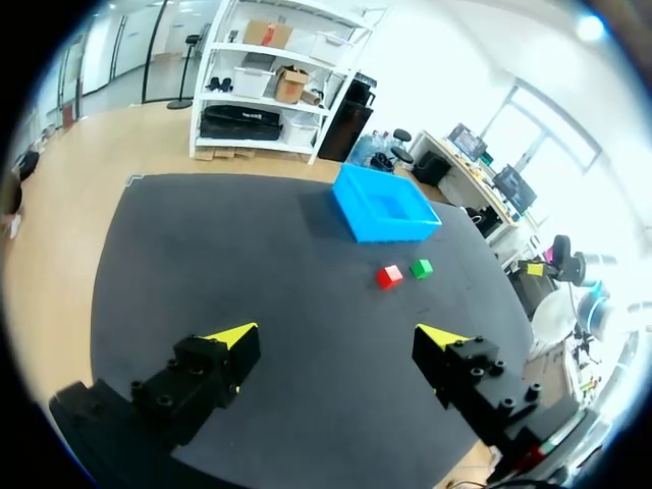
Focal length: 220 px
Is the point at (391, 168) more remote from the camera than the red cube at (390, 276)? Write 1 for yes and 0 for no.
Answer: 1
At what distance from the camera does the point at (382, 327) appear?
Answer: The image puts the point at (382, 327) at a depth of 0.315 m.
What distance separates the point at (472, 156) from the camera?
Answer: In this image, the depth of the point at (472, 156) is roughly 2.160 m.
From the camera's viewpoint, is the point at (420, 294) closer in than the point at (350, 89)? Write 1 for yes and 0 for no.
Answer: 1
